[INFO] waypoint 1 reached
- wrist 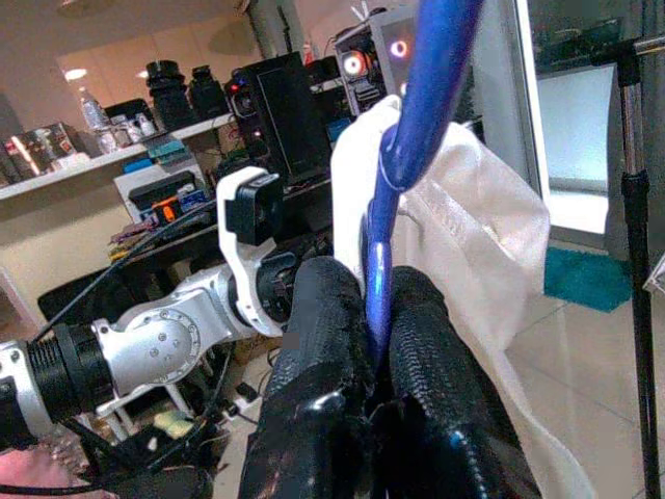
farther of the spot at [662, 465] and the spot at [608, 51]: spot at [662, 465]
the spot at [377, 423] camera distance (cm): 6
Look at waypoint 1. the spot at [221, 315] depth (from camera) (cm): 35
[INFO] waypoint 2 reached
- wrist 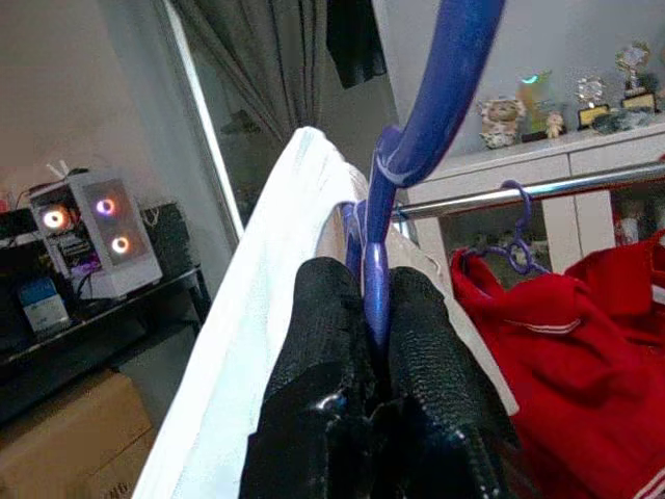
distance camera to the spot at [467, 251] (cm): 58
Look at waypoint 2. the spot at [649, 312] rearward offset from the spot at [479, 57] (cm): 39
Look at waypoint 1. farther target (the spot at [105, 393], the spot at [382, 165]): spot at [105, 393]
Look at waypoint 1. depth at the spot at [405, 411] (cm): 6
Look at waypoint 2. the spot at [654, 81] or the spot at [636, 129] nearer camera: spot at [636, 129]
